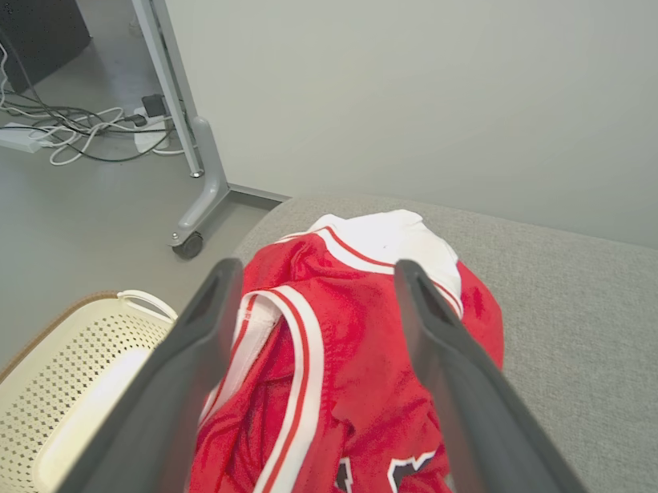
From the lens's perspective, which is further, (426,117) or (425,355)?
(426,117)

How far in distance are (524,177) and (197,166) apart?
0.855 meters

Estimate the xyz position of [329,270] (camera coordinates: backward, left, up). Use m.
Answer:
(-0.234, 0.000, -0.015)

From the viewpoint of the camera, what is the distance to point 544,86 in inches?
21.42

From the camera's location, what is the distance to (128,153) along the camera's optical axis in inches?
50.21

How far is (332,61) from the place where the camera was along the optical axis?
64.6 centimetres

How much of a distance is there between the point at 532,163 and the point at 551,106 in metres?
0.099

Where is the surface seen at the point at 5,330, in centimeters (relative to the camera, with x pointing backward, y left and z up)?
(-83.0, 70.2, -18.2)

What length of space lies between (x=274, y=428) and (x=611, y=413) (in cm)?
22.4

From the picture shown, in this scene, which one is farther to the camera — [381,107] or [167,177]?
[167,177]

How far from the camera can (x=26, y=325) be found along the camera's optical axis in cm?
83.3

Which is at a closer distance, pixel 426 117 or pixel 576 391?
pixel 576 391

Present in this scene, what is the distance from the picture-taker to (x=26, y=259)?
98.0cm

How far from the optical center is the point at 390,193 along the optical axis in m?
0.783

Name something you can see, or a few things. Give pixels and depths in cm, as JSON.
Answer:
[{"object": "wheeled grey leg", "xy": [215, 183], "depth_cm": 95.3}, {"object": "cream perforated basket", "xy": [27, 368], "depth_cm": 58.8}]

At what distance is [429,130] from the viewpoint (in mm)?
659

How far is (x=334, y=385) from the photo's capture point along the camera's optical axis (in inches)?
7.71

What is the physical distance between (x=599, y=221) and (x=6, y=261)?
1.326 meters
